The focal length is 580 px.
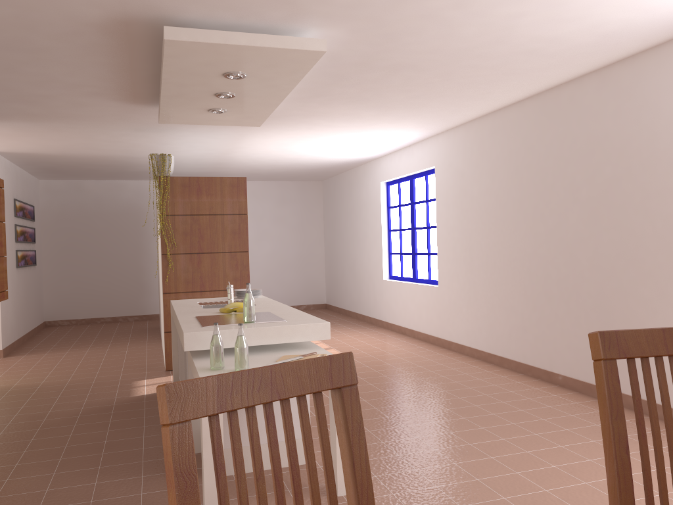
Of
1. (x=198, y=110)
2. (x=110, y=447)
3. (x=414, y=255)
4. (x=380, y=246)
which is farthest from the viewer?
(x=380, y=246)

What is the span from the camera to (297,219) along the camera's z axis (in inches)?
443

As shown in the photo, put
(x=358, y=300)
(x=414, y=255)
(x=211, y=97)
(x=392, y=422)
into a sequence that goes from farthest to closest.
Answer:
(x=358, y=300), (x=414, y=255), (x=211, y=97), (x=392, y=422)

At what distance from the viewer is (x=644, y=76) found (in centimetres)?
398

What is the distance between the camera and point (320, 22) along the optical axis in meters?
3.28

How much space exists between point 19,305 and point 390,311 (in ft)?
16.9

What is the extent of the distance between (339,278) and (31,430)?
6867 millimetres

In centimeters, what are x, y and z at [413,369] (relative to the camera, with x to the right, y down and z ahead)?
(75, 115, 570)

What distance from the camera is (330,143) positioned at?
7.17 metres

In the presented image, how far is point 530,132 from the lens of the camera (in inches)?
204

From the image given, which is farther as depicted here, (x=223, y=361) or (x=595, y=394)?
(x=595, y=394)

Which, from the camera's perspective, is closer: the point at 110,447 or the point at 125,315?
the point at 110,447

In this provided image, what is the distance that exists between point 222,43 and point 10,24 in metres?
1.16

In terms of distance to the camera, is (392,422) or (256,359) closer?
(256,359)

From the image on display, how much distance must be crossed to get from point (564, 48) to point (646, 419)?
255 centimetres

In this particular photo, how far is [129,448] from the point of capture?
3674mm

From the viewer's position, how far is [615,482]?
109 centimetres

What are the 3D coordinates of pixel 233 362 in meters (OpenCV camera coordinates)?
(-0.54, 0.58, 3.05)

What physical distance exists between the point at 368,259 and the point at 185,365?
5326 millimetres

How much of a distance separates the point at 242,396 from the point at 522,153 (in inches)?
194

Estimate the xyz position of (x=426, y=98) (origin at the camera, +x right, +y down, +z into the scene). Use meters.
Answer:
(0.79, -1.34, 5.11)

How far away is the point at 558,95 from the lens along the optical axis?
481cm

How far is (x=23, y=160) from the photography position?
305 inches
